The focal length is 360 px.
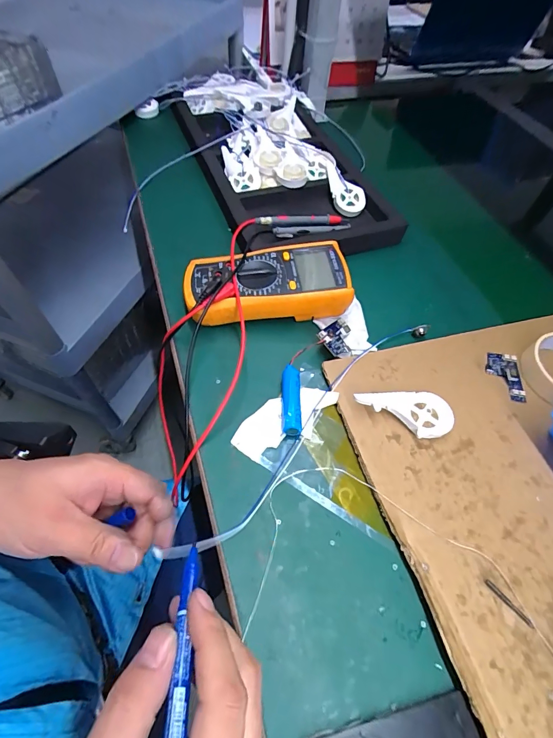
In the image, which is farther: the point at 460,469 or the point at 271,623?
the point at 460,469

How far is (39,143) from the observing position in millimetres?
469

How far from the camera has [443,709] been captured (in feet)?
0.793

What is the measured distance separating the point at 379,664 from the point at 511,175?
4.157 feet

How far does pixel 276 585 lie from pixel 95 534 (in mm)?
139

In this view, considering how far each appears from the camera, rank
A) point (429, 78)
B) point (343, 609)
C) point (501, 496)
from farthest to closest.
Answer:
point (429, 78), point (501, 496), point (343, 609)

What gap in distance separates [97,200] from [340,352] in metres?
0.858

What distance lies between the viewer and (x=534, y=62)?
965mm

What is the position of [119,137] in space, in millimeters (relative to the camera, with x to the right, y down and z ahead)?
(-417, -614, 955)

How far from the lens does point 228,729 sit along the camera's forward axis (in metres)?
0.154

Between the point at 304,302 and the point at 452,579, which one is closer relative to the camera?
the point at 452,579

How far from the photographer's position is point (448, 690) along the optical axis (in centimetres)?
24.8

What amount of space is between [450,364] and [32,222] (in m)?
0.955

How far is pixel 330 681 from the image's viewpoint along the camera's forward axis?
0.814ft

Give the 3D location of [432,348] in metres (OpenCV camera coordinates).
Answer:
(0.172, -0.023, 0.397)

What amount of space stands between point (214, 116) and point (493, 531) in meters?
0.683

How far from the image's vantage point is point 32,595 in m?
0.270

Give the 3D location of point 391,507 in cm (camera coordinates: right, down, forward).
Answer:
(9.8, 11.8, 30.6)

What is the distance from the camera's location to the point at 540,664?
0.829 feet

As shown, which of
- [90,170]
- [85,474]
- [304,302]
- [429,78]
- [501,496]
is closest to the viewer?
[85,474]

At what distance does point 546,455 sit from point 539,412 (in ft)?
0.143

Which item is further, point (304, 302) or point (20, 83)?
point (20, 83)

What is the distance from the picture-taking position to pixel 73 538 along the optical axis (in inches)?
8.89
